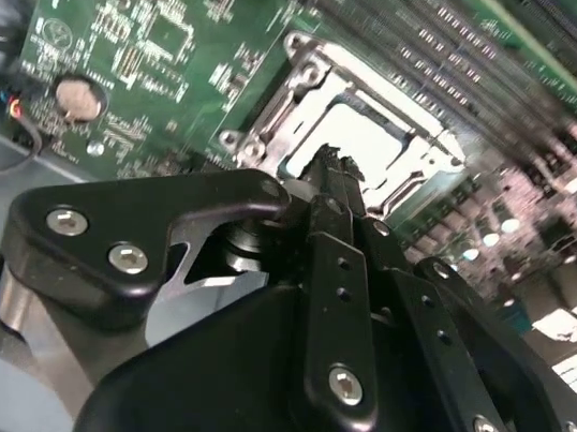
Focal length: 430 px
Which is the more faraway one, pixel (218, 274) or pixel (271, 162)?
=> Pixel (271, 162)
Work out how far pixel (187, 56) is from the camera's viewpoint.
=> 18.2 centimeters
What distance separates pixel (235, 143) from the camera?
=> 20.4 centimeters
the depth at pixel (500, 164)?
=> 19.9 centimeters
